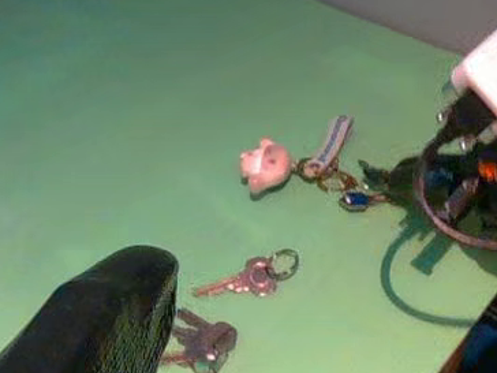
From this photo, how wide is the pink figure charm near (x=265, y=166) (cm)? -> That'd be about 3.6 cm.
